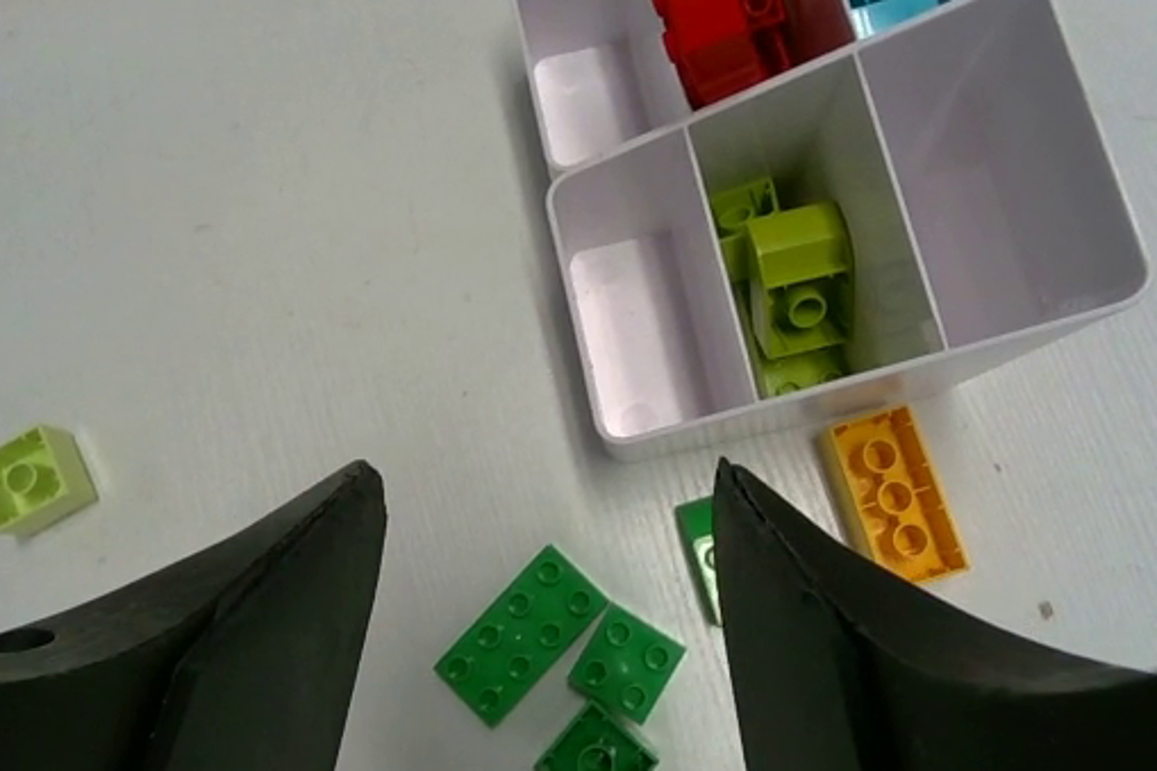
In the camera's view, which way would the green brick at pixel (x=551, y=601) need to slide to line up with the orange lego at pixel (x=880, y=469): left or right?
right
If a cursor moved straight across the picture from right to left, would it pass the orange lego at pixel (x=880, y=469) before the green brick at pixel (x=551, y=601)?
yes
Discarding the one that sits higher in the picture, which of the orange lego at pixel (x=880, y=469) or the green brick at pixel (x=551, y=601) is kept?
the green brick
